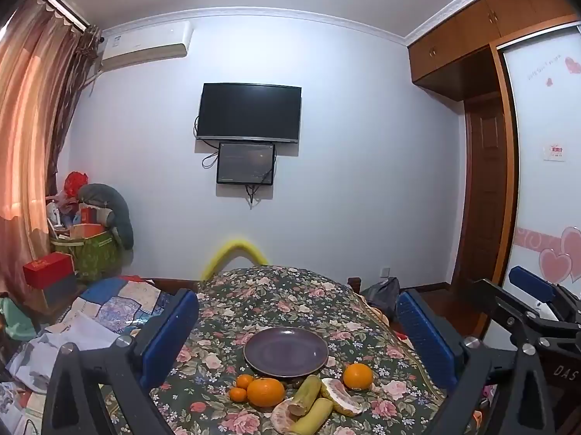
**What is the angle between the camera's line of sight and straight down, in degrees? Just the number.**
84

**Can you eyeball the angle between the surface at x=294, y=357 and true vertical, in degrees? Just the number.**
85

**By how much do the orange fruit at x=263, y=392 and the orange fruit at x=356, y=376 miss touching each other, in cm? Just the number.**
12

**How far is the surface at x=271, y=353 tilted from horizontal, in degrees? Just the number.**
0

